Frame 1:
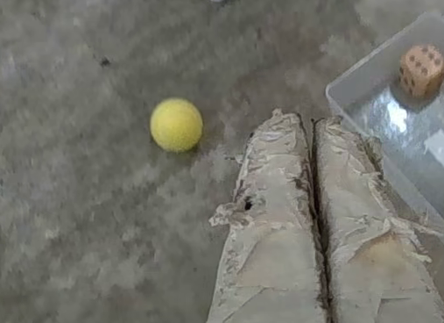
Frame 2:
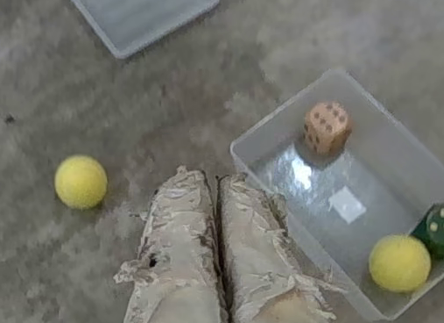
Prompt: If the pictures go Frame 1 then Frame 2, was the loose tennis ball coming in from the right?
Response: yes

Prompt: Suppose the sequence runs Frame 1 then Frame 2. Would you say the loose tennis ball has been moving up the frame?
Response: no

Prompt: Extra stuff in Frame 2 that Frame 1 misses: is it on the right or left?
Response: right

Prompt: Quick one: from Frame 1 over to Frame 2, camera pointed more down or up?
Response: up

